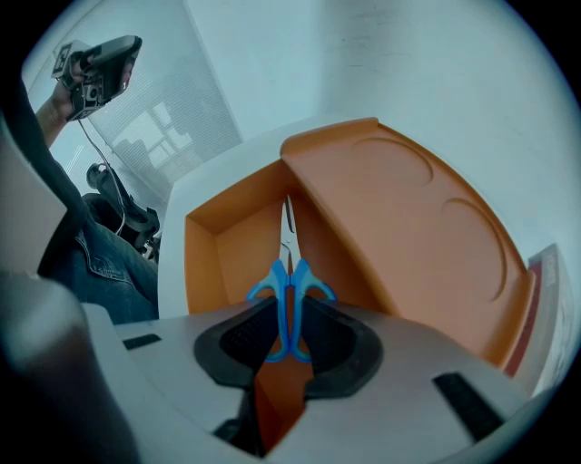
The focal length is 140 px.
what is distance between the spot at <192, 175> and the slanted orange lid seen at <408, 226>
~45.6 centimetres

Camera distance of the spot at <260, 179>?
~15.2 centimetres

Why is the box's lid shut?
The box's lid isn't shut; it is open.

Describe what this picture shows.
A gripper with black fingertips is at an open orange box on a white surface, with a pair of scissors at its fingertips and a person in jeans off to the left.

How far are the spot at <260, 179> and the orange container seen at <221, 248> from each other?
~10.1 centimetres

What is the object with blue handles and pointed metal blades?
A pair of scissors

